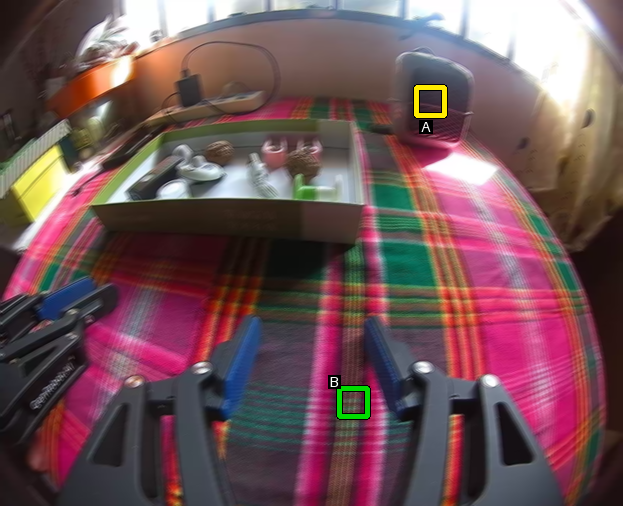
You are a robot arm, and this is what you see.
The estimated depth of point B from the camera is 101 mm.
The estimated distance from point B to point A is 315 mm.
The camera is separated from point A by 218 mm.
